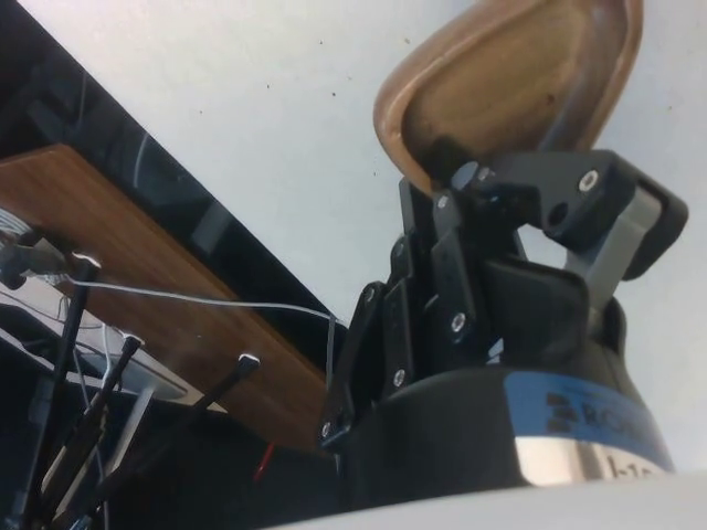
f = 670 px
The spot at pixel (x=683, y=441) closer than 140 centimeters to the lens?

Yes

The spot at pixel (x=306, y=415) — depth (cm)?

Around 110.4 centimeters

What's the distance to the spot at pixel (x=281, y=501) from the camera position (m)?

Around 1.313 meters

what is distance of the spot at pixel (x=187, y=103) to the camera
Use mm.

Around 456 millimeters

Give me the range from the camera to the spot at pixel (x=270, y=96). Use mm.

Around 420 millimeters

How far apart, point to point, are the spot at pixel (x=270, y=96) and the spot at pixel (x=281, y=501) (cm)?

Around 105.3 centimeters

